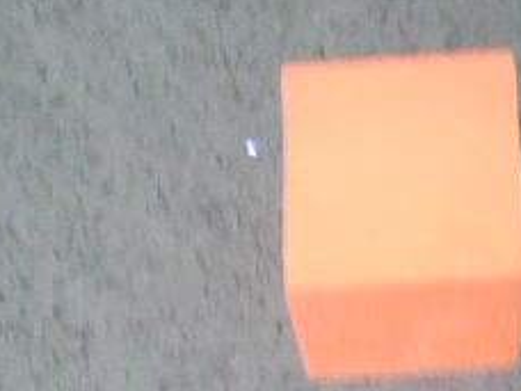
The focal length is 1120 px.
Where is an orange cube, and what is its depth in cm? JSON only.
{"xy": [410, 266], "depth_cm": 26.6}
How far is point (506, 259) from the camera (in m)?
0.266
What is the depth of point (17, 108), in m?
0.364
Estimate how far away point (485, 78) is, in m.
0.287
